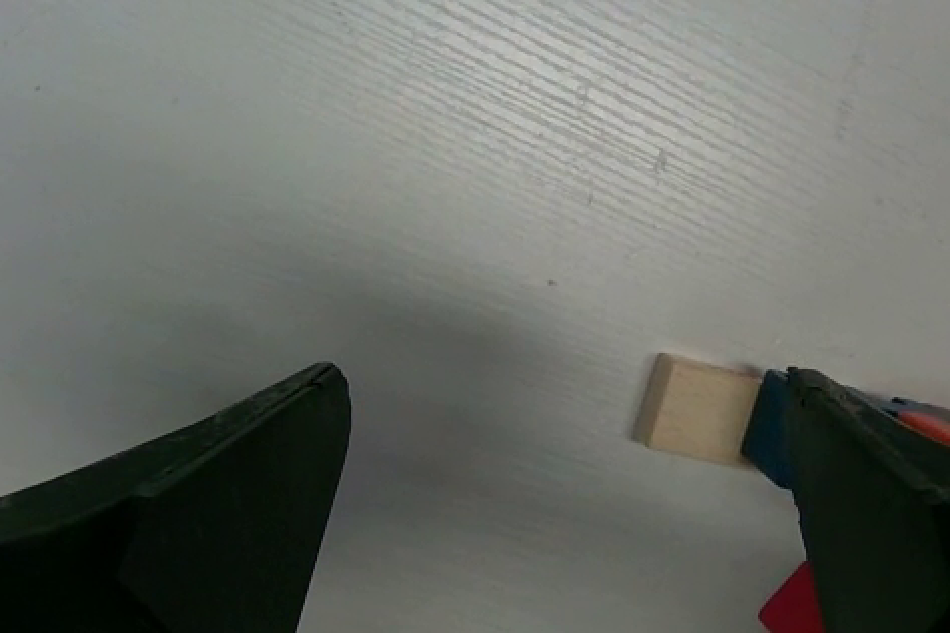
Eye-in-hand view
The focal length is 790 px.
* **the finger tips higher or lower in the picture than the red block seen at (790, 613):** higher
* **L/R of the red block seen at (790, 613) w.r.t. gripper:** right
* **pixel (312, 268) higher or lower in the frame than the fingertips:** higher
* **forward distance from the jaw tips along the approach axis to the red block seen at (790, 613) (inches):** 0.4
